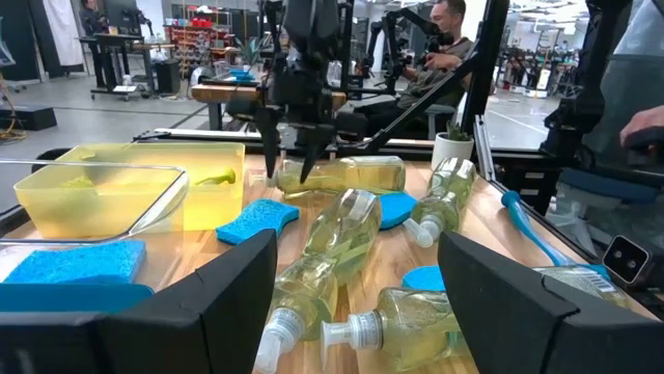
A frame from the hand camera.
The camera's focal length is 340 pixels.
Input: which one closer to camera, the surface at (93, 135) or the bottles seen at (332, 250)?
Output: Comparing the surface at (93, 135) with the bottles seen at (332, 250), the nearer to the camera is the bottles seen at (332, 250).
